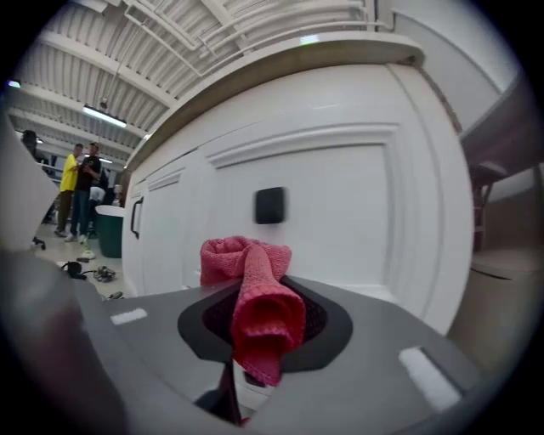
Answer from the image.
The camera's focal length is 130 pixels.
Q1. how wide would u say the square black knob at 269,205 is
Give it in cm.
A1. 3.0 centimetres

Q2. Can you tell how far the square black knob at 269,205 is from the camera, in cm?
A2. 11.7 centimetres

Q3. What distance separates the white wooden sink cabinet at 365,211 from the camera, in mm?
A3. 95 millimetres

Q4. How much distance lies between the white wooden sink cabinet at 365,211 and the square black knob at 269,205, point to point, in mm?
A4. 85 millimetres

